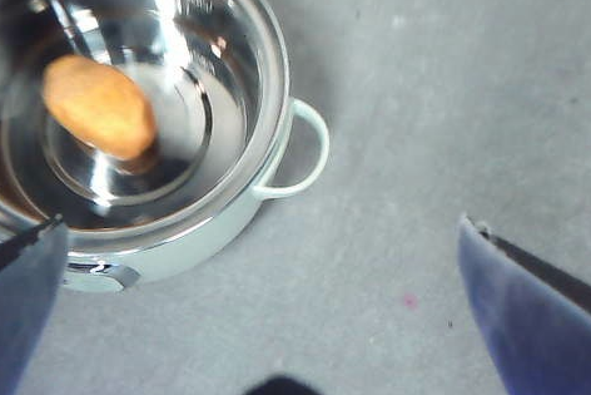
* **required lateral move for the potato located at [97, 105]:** Left.
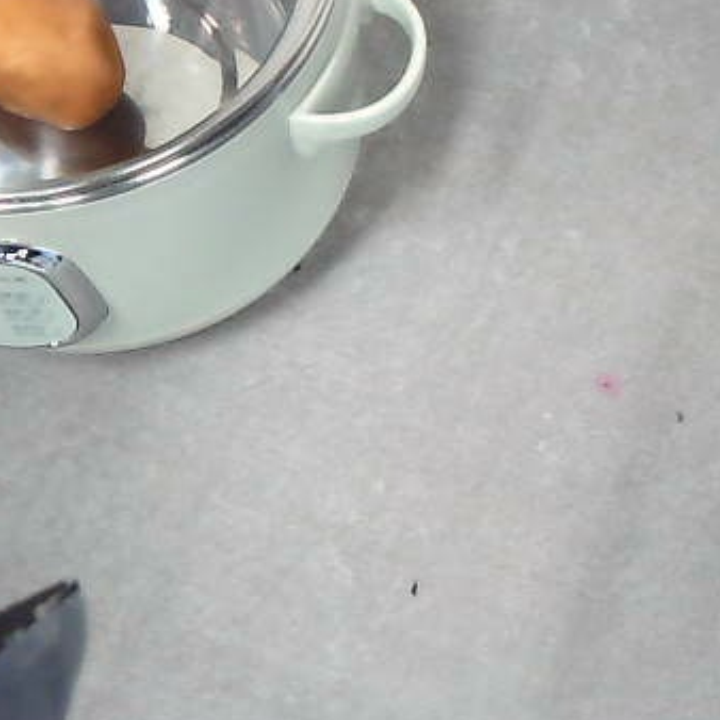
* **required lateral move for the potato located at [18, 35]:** Left.
